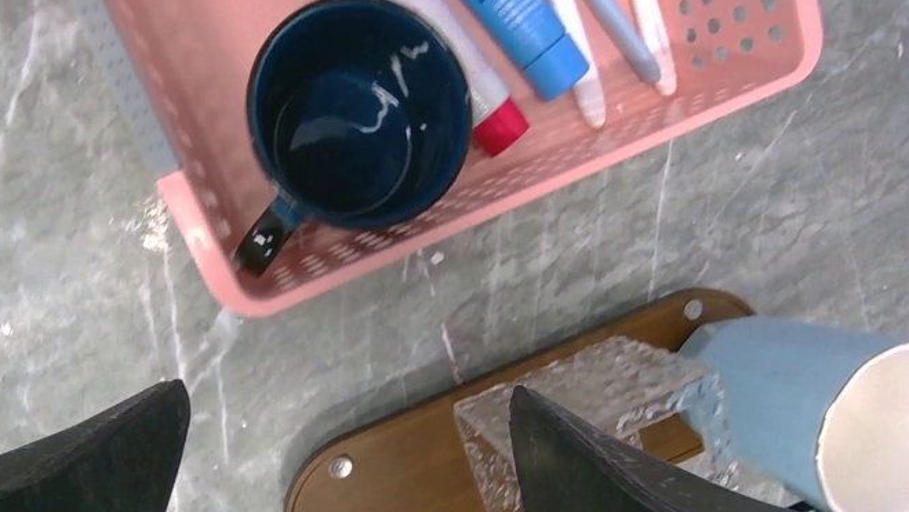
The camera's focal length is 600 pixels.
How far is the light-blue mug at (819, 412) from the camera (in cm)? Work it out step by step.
Real span ≈ 7.9 cm
Opposite edges: (806, 500), (832, 327)
Span in pixels = √((832 − 806)² + (500 − 327)²) = 175 px
Distance = focal length × real span / span in pixels = 600 × 7.9 / 175 = 27.1 cm
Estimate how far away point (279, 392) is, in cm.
33.4
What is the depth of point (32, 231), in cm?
29.5
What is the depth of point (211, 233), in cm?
23.2
